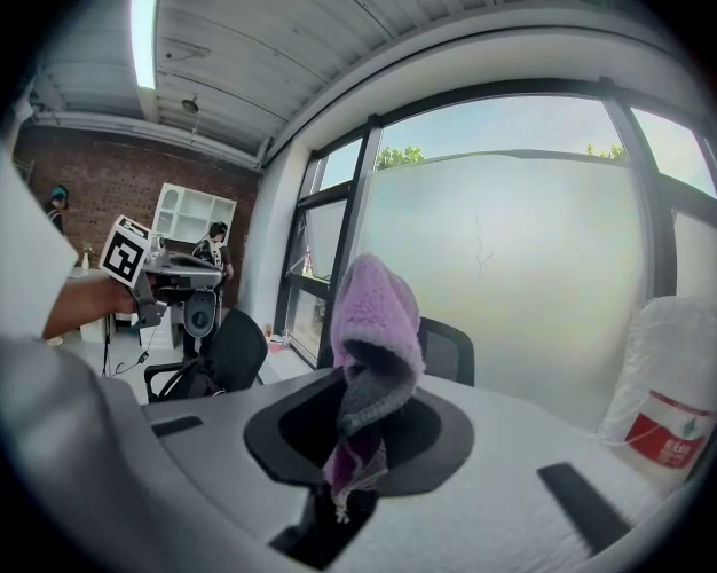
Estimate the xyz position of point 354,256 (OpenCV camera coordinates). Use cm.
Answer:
(-2.9, -22.0, 123.3)

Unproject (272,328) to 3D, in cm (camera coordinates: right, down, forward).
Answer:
(-100.2, 48.7, 186.4)

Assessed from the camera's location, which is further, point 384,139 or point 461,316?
point 384,139

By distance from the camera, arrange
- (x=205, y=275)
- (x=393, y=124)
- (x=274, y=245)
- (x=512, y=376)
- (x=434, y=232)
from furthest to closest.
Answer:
1. (x=274, y=245)
2. (x=393, y=124)
3. (x=434, y=232)
4. (x=512, y=376)
5. (x=205, y=275)

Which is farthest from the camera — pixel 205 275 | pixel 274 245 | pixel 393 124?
pixel 274 245

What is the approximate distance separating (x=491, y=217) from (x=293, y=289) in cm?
188.4

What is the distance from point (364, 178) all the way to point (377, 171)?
11.2cm

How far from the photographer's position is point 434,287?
83.8cm

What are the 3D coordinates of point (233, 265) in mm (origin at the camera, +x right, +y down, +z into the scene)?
(-1940, -319, 2333)

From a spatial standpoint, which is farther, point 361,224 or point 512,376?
point 361,224

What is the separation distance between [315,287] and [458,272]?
1.058 meters

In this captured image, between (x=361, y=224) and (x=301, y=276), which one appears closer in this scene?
(x=361, y=224)

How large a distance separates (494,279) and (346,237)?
905 mm

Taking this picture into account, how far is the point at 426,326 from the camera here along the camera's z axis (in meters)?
0.408

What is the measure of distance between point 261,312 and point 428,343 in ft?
6.067

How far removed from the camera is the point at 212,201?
1748 millimetres

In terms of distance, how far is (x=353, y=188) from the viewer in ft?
3.775

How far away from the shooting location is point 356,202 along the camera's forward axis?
1148mm

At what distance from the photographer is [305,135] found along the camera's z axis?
1.452 meters

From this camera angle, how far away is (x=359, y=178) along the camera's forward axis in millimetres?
1121

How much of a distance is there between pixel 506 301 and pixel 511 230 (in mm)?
315

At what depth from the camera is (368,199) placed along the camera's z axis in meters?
1.190

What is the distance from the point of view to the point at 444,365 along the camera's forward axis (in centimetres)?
34.7
